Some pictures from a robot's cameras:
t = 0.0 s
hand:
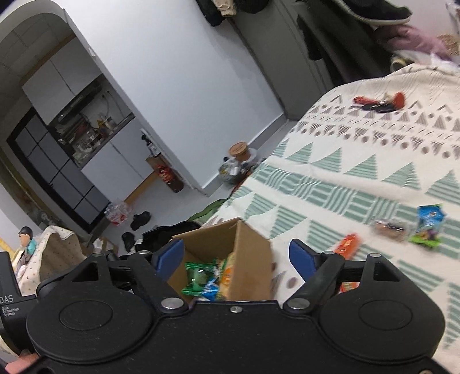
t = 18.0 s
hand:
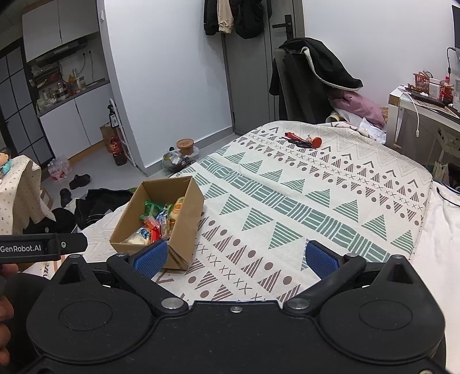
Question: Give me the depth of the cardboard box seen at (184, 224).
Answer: Approximately 0.414 m.

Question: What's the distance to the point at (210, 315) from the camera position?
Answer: It's about 0.052 m away.

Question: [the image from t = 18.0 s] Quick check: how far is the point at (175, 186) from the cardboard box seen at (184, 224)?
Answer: Around 0.135 m.

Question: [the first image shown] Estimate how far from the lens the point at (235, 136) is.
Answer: I'd estimate 1.496 m.

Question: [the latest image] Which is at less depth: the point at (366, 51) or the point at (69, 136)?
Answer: the point at (366, 51)

